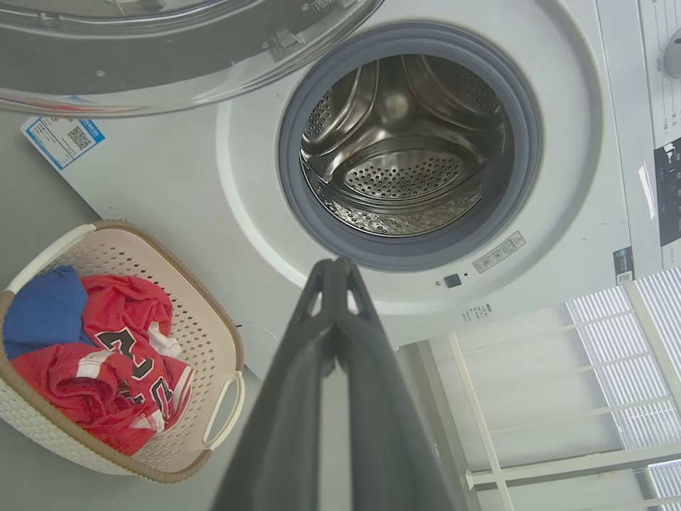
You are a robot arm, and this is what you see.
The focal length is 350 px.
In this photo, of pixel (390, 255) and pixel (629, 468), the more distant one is pixel (629, 468).
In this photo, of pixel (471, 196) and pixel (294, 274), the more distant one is pixel (294, 274).
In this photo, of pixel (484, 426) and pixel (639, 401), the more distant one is pixel (484, 426).
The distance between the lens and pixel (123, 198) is 52.7 cm.
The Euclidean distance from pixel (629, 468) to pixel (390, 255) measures 184.7 cm.
